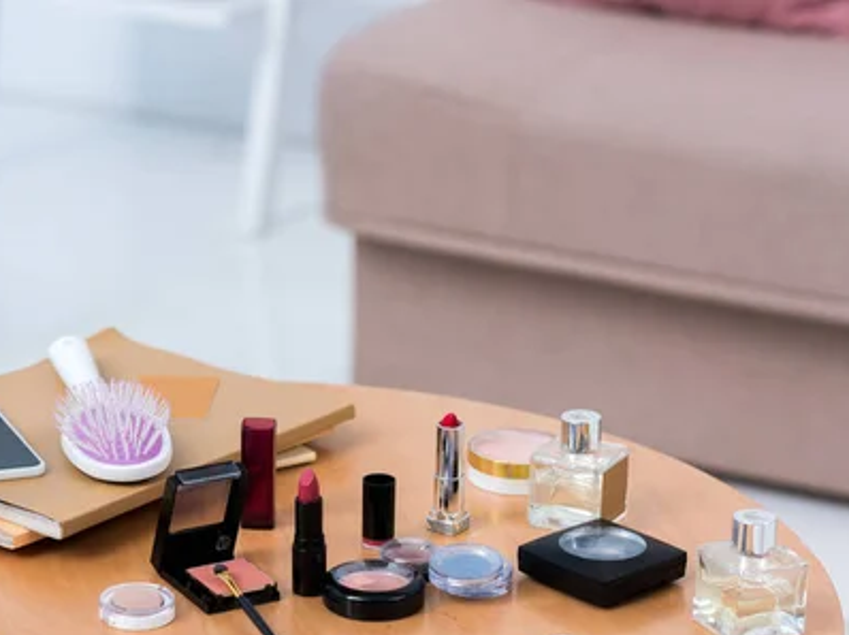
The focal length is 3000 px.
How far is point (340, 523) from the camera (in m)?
1.917
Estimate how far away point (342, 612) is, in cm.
178.0
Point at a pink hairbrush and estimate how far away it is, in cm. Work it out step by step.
Location: (109, 420)
Edges: (52, 346), (152, 476)
Span in pixels = √((152 − 52)² + (476 − 346)²) = 164 px
True span ≈ 10.5 cm
Depth = focal length × true span ÷ span in pixels = 3000 × 10.5 ÷ 164 = 192.1 cm
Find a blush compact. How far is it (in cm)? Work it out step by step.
Location: (602, 563)
Edges: (519, 559), (685, 565)
Span in pixels = √((685 − 519)² + (565 − 559)²) = 166 px
True span ≈ 10.0 cm
Depth = focal length × true span ÷ span in pixels = 3000 × 10.0 ÷ 166 = 180.7 cm
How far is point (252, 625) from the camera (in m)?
1.772
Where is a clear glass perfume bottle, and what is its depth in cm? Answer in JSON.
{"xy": [751, 584], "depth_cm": 174.7}
